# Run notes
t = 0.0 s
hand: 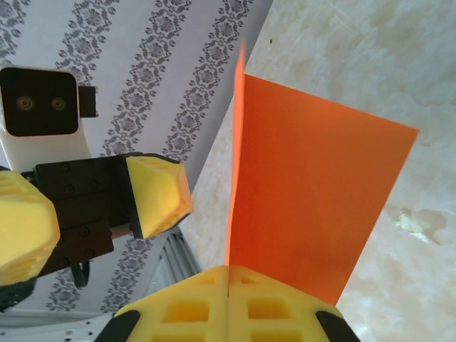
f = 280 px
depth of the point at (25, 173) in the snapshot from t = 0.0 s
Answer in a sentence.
From the lens, the point at (25, 173) in the snapshot from t = 0.0 s is about 6.5 inches away.
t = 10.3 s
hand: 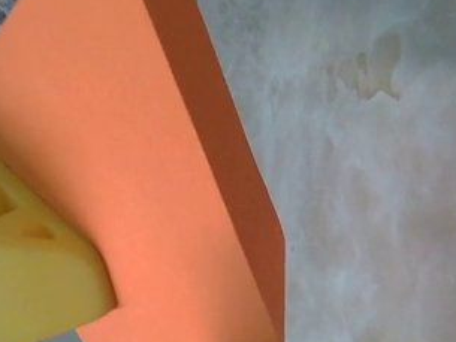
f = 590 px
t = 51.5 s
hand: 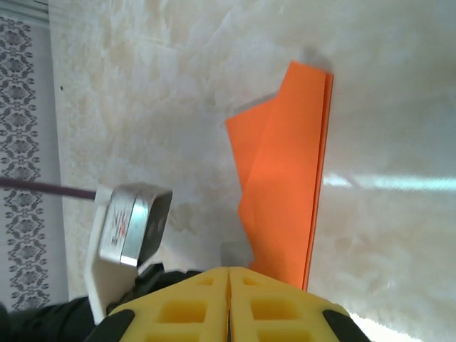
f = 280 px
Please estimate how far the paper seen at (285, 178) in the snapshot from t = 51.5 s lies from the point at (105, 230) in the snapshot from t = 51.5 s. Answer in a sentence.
The point at (105, 230) in the snapshot from t = 51.5 s lies at a distance from the paper seen at (285, 178) in the snapshot from t = 51.5 s of about 4.1 inches.
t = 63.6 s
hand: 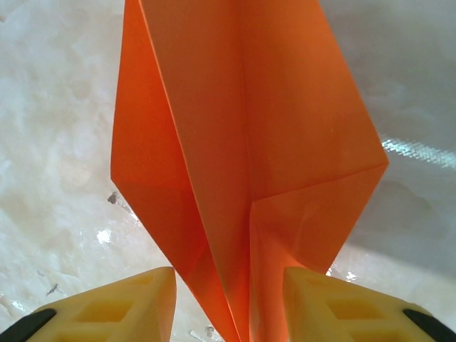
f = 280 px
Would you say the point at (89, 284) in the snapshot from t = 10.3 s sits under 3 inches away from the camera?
No.
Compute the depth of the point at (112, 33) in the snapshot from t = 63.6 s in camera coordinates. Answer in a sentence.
The distance from the camera to the point at (112, 33) in the snapshot from t = 63.6 s is 4.6 inches.
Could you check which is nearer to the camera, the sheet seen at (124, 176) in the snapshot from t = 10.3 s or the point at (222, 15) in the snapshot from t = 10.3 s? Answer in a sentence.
Weighing the sheet seen at (124, 176) in the snapshot from t = 10.3 s against the point at (222, 15) in the snapshot from t = 10.3 s for camera distance, the nearer is the sheet seen at (124, 176) in the snapshot from t = 10.3 s.
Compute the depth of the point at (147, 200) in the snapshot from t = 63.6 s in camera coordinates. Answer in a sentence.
The camera depth at the point at (147, 200) in the snapshot from t = 63.6 s is 3.9 inches.
